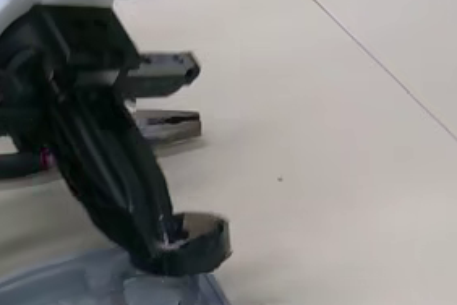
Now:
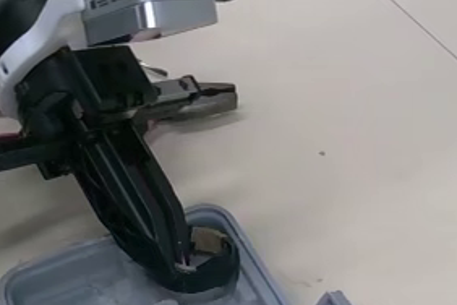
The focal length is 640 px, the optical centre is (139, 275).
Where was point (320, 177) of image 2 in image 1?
[278, 204]
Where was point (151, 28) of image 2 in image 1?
moved
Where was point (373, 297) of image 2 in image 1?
out of view
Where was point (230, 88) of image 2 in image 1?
[195, 116]
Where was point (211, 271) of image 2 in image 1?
moved
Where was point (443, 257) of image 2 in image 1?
[390, 282]
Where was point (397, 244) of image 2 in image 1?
[348, 269]
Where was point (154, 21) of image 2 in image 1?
moved
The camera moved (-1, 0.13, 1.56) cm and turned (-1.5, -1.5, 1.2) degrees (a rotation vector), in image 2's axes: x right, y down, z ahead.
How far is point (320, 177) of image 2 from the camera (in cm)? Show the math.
In image 1: (278, 204)
Lens distortion: small
With the camera's turn undone = (278, 204) rotated by (1.5, 1.5, -1.2) degrees = (294, 183)
Shift in x = 294 - 320 = -26 px
Pixels from centre = 294 - 139 = 155 px
Depth = (focal length * move right - pixels from centre * move ahead) / shift = (640 * (-1) - 155 * 1.56) / (-26) = (-640 - 241.8) / (-26) = -881.8 / (-26) = 33.9 cm
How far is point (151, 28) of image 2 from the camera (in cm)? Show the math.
In image 1: it moved, so can't triangulate
Depth by eye ~ 23.0 cm
